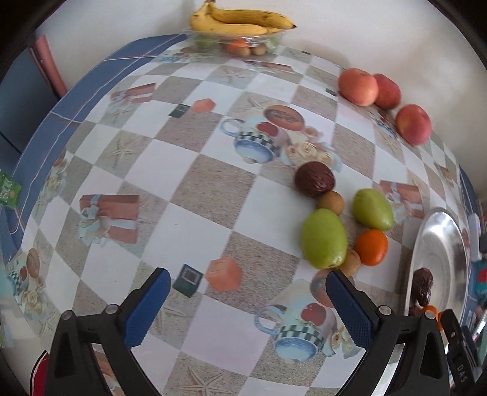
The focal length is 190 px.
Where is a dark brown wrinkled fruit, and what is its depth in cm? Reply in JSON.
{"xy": [313, 179], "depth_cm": 15.7}
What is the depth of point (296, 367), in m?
0.127
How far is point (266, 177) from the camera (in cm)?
18.4
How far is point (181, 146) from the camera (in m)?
0.189
